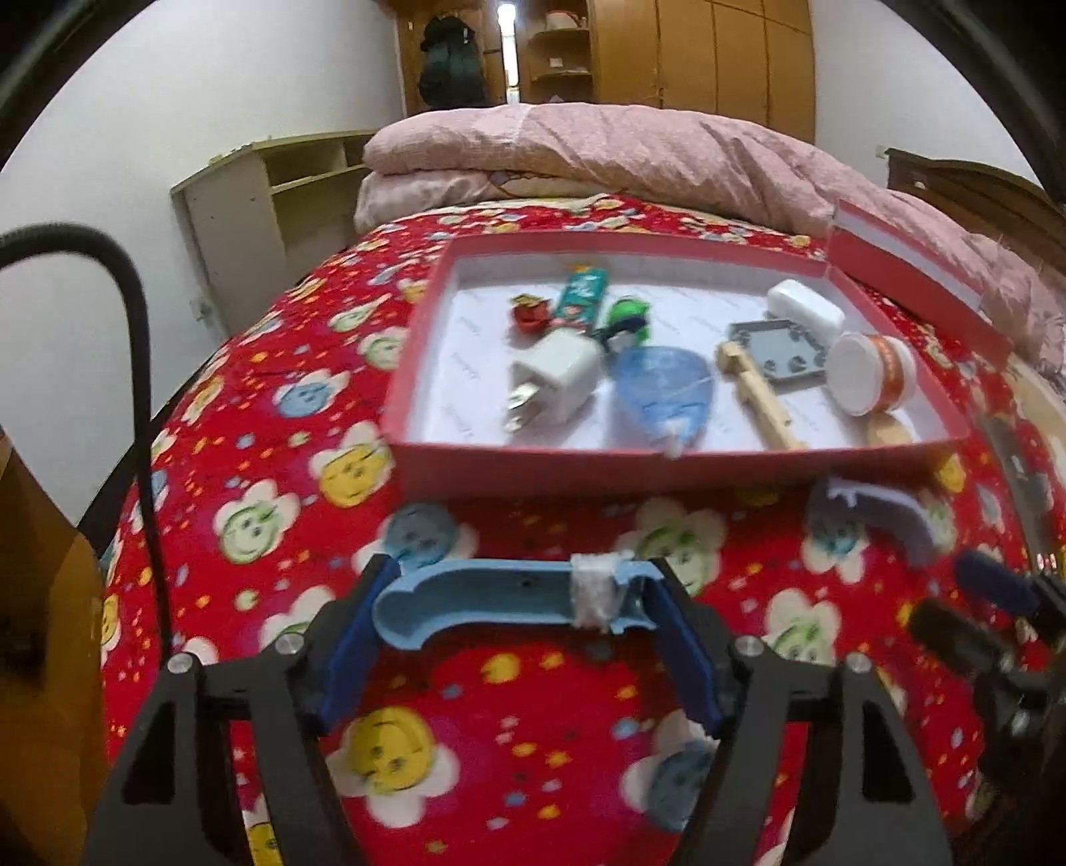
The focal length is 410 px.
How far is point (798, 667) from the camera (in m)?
0.06
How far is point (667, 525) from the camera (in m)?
0.13
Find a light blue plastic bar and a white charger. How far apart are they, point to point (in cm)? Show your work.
Light blue plastic bar: pixel (431, 599), depth ~ 10.2 cm
White charger: pixel (557, 374), depth ~ 14.5 cm
Offset in the image plane ~ 7.7 cm
Depth offset = 14.5 - 10.2 = 4.3 cm
Straight-line distance = sqrt(offset in the image plane**2 + depth offset**2) = sqrt(7.7**2 + 4.3**2) = 8.8 cm
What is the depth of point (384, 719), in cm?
9.8
